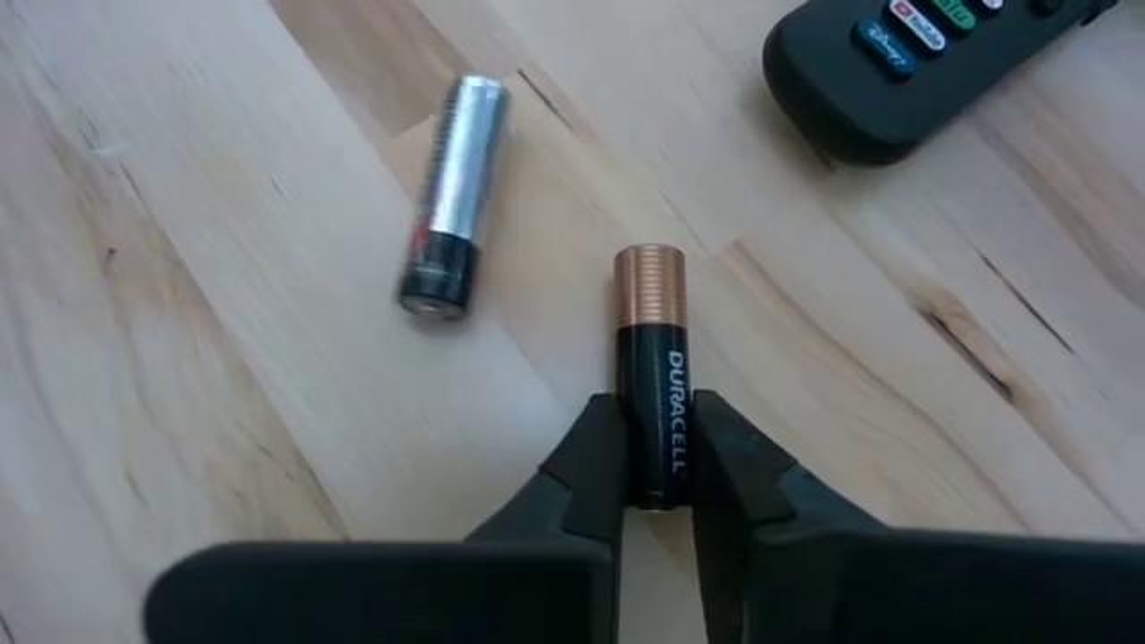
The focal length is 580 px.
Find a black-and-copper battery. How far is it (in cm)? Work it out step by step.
Pixel: (653, 365)
Edges: (650, 244), (654, 508)
Span in the image = √((654 - 650)² + (508 - 244)²) = 264 px
True span ≈ 4.8 cm
Distance from the camera = focal length × true span / span in the image = 580 × 4.8 / 264 = 10.5 cm
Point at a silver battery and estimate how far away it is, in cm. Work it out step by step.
Pixel: (449, 192)
Edges: (430, 315), (478, 75)
Span in the image = √((478 - 430)² + (315 - 75)²) = 245 px
True span ≈ 5.0 cm
Distance from the camera = focal length × true span / span in the image = 580 × 5.0 / 245 = 11.8 cm
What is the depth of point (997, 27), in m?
0.12
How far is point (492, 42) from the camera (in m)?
0.13
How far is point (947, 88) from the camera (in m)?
0.12
